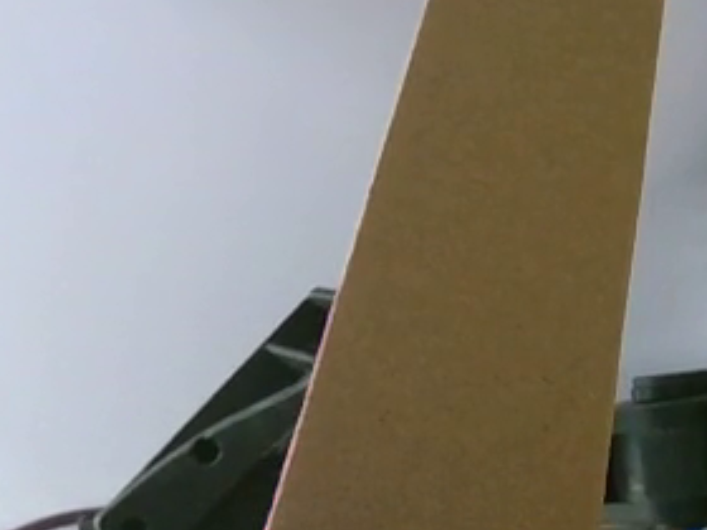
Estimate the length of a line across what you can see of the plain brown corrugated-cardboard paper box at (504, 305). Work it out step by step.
True span ≈ 3.2 cm
Edges: (342, 286), (623, 319)
Span in the image = √((623 - 342)² + (319 - 286)²) = 283 px
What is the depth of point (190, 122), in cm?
77.2
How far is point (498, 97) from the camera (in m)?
0.129
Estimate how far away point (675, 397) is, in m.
0.548
